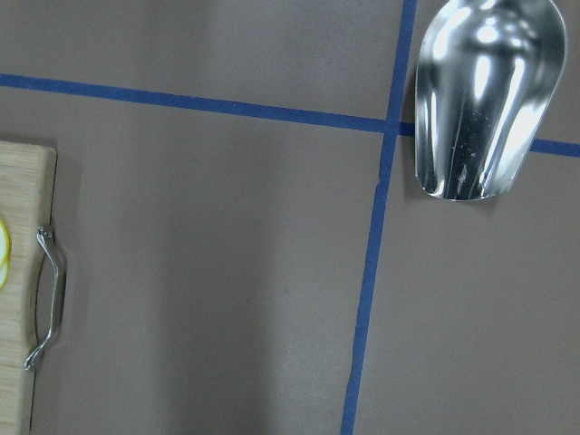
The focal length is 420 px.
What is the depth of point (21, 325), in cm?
33.1
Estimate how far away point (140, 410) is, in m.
0.35
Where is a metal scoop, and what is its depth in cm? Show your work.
Location: (492, 58)
Endpoints: (416, 100), (549, 100)
Span in pixels = 549 − 416 = 133 px
True span ≈ 8.9 cm
Depth = focal length × true span ÷ span in pixels = 420 × 8.9 ÷ 133 = 28.1 cm
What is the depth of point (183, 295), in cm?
34.0
